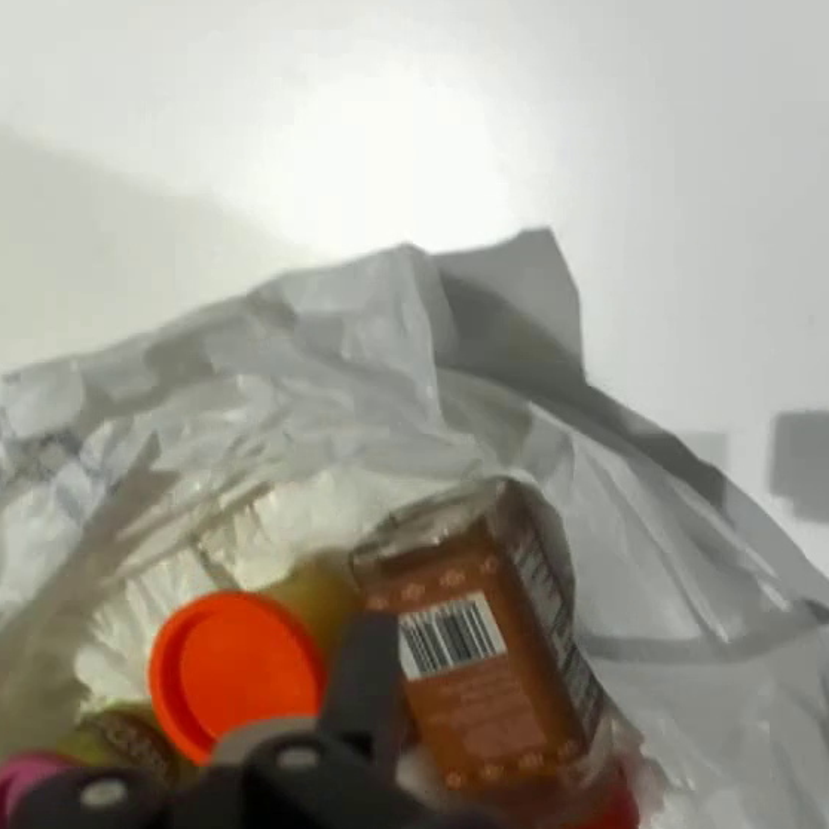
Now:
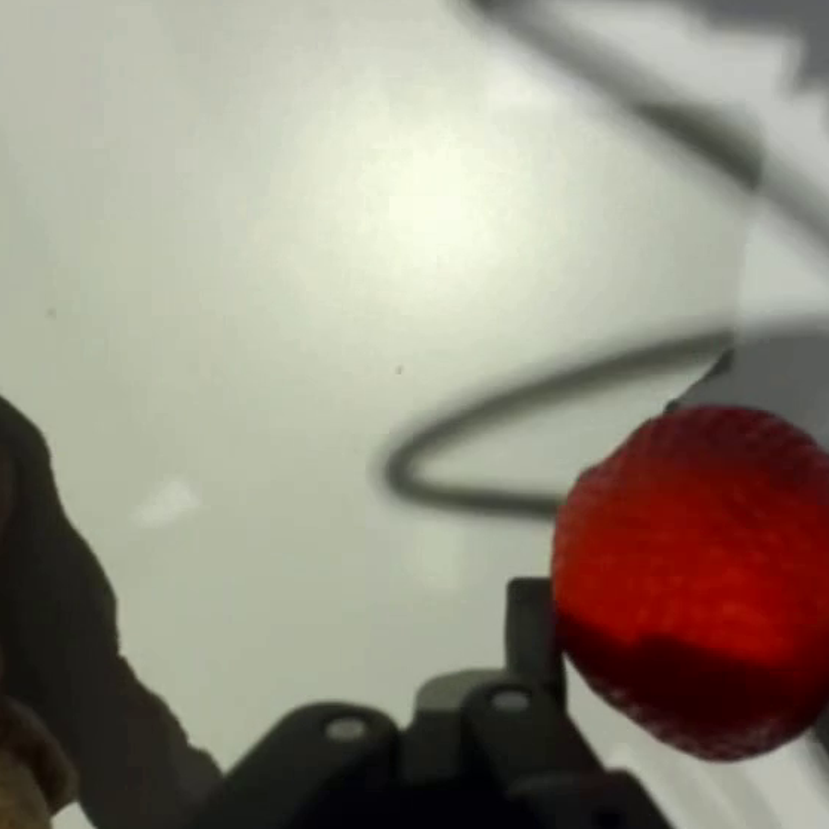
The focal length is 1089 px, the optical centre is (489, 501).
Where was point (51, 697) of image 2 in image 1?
out of view
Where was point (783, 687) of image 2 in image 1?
moved
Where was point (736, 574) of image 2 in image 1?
out of view
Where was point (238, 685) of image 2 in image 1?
out of view
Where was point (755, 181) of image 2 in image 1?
out of view
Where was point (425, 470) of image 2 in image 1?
out of view
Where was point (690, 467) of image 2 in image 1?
out of view
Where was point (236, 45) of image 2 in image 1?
out of view
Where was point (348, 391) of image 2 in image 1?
out of view
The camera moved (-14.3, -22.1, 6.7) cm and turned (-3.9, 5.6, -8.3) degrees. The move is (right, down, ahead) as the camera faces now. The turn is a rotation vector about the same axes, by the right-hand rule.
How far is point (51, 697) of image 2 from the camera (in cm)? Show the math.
Same point in image 1: out of view, so can't triangulate
Depth ≈ 24.2 cm
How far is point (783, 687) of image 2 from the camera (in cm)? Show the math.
Same point in image 1: it moved, so can't triangulate
Depth ≈ 13.8 cm
